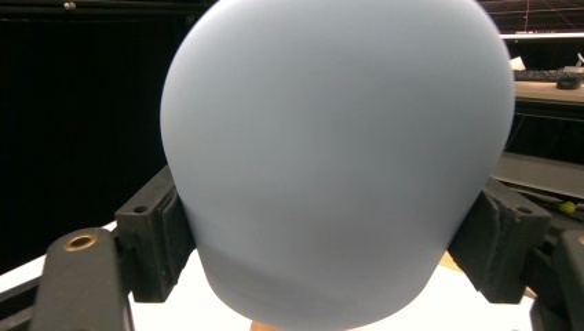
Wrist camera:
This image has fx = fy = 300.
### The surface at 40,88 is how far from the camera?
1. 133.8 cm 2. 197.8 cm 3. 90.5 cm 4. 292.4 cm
3. 90.5 cm

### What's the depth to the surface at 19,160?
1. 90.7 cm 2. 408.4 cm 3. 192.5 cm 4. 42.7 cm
1. 90.7 cm

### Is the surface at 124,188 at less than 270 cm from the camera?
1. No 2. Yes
2. Yes

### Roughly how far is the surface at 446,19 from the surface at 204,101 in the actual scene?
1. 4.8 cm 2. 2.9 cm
1. 4.8 cm

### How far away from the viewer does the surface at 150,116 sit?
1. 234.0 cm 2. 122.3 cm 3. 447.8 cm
2. 122.3 cm

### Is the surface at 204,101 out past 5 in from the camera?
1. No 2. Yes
1. No

